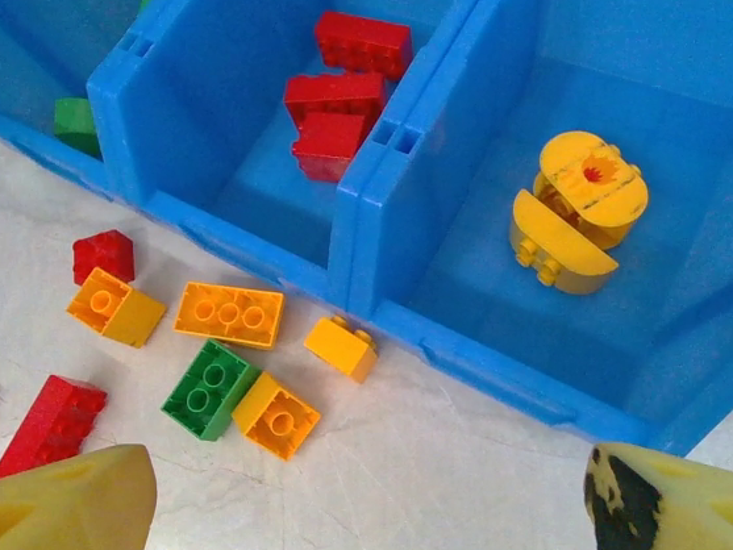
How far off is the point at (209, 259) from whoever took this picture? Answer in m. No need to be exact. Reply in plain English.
Depth: 0.34 meters.

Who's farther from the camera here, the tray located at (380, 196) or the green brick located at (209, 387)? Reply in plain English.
Farther: the green brick

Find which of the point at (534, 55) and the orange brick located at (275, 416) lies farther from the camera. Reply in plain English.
That would be the point at (534, 55).

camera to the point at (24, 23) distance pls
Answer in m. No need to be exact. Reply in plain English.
Roughly 0.34 meters from the viewpoint.

